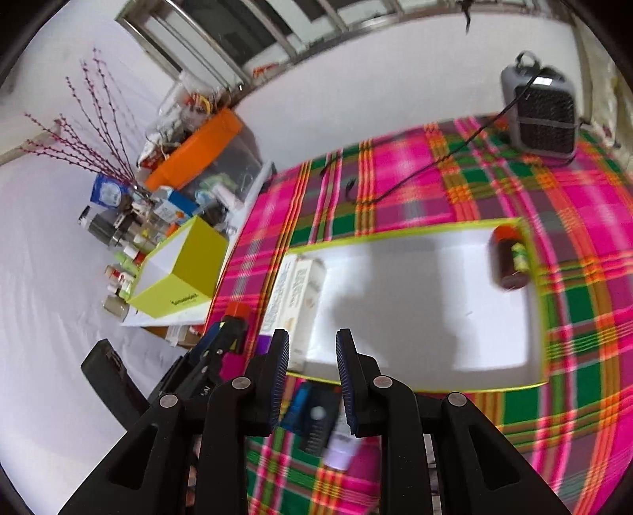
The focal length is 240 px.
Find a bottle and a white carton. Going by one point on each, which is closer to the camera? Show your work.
Bottle: at (513, 263), depth ≈ 15.7 cm
White carton: at (300, 310), depth ≈ 25.5 cm
Compare the depths: 15.7 < 25.5
Answer: bottle
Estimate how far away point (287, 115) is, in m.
0.55
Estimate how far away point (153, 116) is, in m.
0.52
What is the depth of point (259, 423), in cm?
6.5
